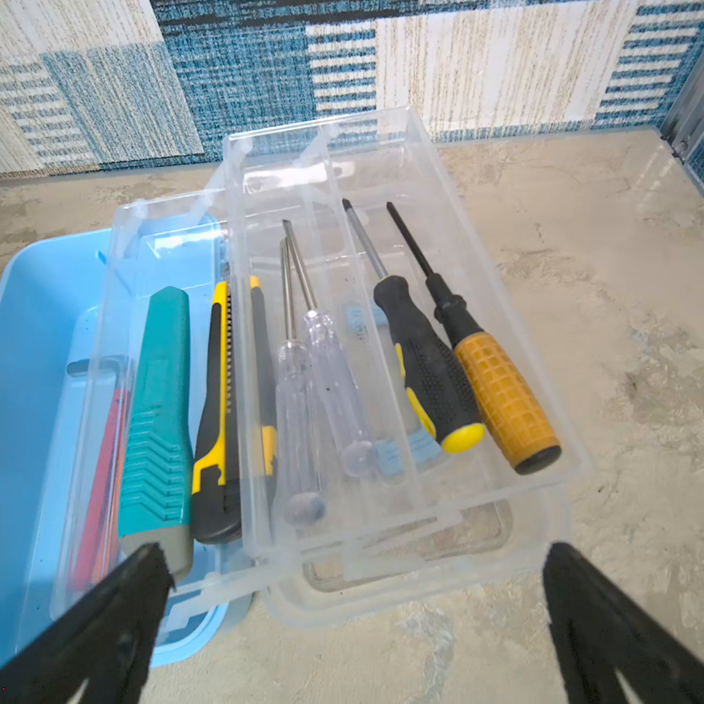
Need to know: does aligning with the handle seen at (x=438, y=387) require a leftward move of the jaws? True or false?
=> False
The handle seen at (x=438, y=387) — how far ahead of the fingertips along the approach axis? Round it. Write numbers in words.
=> Seven centimetres
